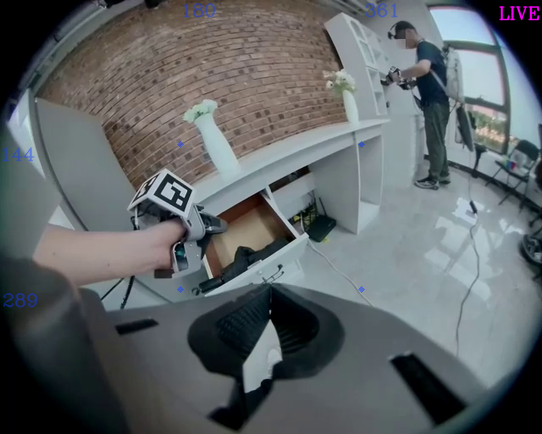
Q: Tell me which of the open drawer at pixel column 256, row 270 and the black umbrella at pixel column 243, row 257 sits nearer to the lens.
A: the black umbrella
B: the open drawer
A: B
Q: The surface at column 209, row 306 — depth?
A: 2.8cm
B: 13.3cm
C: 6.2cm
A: C
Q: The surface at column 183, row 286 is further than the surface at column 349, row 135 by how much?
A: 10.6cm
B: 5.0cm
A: A
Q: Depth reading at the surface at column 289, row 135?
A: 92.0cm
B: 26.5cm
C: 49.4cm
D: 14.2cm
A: A
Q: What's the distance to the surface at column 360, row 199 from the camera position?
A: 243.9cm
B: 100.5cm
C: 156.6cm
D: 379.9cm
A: B
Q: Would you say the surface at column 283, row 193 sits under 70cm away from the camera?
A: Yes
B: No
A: B
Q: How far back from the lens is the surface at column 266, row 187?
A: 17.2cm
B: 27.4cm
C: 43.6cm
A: C
